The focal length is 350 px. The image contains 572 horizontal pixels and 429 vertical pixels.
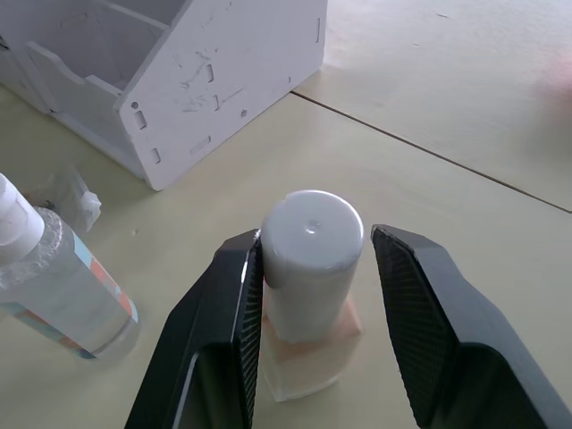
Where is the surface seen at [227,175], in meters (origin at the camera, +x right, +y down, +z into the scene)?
(-0.039, -0.023, 0.238)

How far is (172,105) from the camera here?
7.98 inches

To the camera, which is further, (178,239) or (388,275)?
(178,239)

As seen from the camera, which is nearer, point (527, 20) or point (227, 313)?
point (227, 313)

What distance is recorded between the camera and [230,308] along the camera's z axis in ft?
0.22

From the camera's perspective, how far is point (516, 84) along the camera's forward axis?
0.29m

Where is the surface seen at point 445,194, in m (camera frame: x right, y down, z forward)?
(0.102, -0.010, 0.222)

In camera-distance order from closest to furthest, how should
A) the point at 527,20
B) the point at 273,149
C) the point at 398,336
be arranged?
the point at 398,336 → the point at 273,149 → the point at 527,20

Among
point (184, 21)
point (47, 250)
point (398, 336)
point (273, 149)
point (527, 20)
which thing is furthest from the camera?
point (527, 20)

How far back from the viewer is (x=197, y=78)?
0.679ft

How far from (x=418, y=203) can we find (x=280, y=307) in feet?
0.50

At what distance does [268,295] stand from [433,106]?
24.4 centimetres

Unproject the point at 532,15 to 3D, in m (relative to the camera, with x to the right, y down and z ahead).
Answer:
(0.264, -0.207, 0.370)

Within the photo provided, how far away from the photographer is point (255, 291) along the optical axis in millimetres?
82

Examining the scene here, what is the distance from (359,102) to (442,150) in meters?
0.08

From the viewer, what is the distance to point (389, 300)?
0.09m

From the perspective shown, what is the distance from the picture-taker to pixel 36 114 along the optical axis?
28.3 cm

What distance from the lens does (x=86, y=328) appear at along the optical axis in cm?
13.8

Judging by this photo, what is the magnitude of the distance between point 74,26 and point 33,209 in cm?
19.5

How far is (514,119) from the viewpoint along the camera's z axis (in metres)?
0.27

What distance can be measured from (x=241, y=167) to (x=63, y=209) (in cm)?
11.5

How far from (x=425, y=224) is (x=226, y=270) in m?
0.16

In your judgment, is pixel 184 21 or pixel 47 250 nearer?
pixel 47 250
